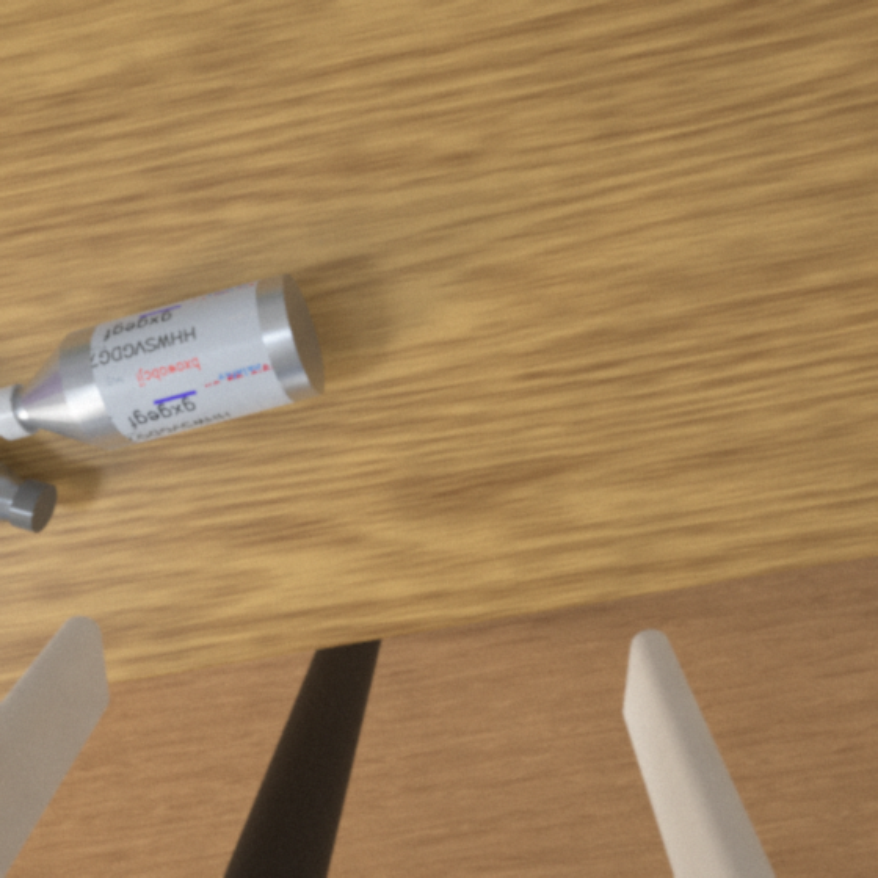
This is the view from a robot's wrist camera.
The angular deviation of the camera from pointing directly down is 10 degrees.
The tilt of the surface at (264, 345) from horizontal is 1 degree.
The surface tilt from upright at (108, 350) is 57 degrees.
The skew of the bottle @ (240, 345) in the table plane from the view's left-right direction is 15 degrees.
